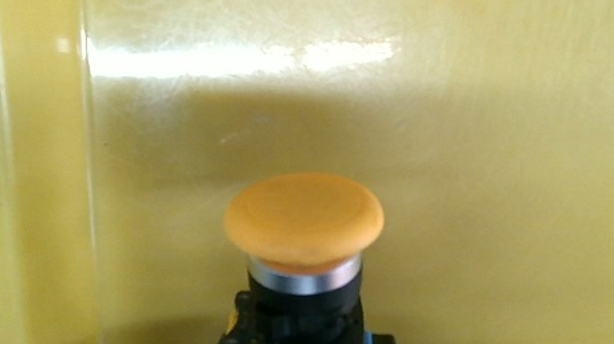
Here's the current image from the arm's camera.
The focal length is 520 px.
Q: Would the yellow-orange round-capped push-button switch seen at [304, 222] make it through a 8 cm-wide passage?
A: Yep
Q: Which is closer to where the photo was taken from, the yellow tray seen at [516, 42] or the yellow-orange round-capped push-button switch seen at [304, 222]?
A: The yellow-orange round-capped push-button switch
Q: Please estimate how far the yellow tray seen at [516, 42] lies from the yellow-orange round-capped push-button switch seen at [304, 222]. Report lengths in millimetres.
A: 96 mm
